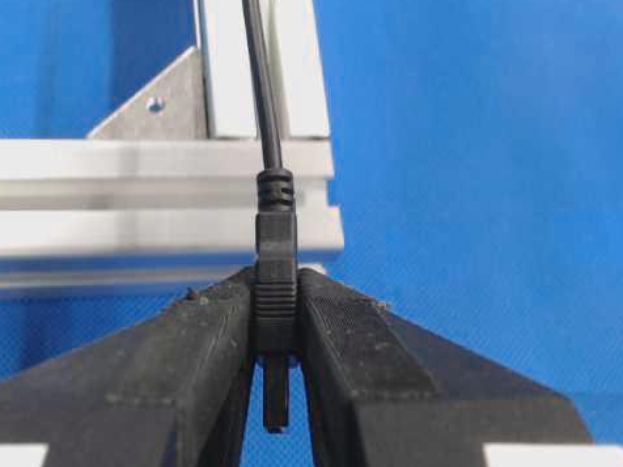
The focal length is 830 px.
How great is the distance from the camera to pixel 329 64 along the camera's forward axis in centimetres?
25.1

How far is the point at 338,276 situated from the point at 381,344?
12.4cm

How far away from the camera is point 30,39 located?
9.10 inches

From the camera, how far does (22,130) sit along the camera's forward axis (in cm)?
22.0

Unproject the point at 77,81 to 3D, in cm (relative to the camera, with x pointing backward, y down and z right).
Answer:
(-22.9, -4.2, -6.5)

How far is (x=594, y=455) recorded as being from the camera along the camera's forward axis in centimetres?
6.9

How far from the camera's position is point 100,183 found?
0.637 ft

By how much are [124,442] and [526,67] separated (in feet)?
0.746

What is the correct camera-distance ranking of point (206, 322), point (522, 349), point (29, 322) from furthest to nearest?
point (522, 349) > point (29, 322) > point (206, 322)

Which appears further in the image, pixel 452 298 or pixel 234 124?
pixel 452 298

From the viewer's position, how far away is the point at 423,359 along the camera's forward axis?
0.093 m

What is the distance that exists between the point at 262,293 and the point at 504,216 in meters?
0.118

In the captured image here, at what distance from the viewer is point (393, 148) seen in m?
0.244

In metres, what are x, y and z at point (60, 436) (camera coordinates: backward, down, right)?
(-0.069, 0.017, -0.021)

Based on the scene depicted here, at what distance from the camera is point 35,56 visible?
0.229m

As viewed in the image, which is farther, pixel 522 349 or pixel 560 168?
pixel 560 168

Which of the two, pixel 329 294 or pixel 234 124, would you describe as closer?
pixel 329 294

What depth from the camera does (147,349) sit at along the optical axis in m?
0.094

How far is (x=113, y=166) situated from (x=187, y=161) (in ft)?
0.058

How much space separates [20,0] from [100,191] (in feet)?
0.253

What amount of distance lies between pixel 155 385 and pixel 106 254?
11.0cm

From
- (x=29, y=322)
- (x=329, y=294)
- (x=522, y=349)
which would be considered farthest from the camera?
(x=522, y=349)

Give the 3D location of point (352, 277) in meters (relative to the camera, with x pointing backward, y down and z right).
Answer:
(-0.225, 0.012, 0.011)
